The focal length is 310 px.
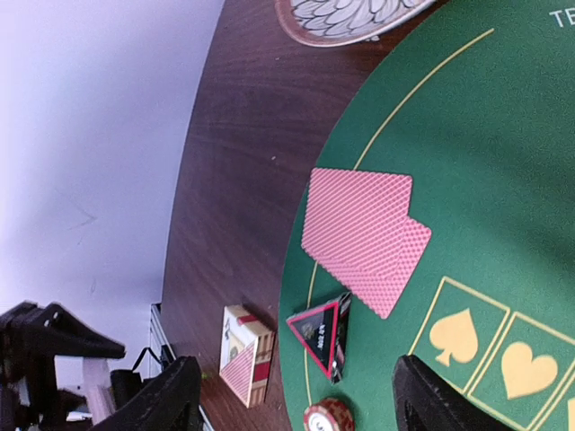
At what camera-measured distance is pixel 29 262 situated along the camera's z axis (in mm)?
437

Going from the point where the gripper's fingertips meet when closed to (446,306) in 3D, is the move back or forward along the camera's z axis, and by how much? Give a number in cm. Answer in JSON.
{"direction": "forward", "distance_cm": 5.5}

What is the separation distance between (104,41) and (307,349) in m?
0.532

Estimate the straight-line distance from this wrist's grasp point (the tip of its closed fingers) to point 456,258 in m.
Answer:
0.106

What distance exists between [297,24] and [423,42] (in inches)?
4.18

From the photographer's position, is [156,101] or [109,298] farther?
[109,298]

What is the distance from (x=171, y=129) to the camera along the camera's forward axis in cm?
50.7

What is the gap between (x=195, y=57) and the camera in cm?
47.9

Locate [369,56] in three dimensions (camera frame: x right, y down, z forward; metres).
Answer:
(0.057, -0.116, 0.199)

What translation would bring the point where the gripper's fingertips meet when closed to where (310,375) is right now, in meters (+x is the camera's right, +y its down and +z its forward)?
(0.013, 0.079, 0.134)

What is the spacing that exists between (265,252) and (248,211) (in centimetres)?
5.2

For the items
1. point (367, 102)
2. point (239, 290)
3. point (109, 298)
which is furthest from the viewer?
point (109, 298)

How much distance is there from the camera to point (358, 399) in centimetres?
18.6

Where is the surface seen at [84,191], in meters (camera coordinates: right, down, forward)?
(-0.375, -0.039, 0.464)

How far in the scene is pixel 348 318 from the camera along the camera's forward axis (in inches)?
7.89

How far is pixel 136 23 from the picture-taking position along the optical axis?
15.67 inches

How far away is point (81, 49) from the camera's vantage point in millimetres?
368

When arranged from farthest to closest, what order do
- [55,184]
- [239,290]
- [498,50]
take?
[55,184], [239,290], [498,50]

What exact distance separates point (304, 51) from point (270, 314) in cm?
24.9

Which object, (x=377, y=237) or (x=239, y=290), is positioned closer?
(x=377, y=237)

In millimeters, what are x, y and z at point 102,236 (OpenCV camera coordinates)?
(-367, 45, 513)

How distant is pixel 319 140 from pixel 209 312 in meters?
0.274

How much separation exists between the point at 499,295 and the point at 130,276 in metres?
0.644

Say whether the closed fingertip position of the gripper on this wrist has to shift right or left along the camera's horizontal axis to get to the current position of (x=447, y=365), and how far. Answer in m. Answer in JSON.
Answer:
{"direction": "right", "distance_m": 0.086}

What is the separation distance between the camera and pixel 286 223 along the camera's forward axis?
0.265 meters

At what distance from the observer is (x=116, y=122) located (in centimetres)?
45.0

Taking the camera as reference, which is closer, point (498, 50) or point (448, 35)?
point (498, 50)
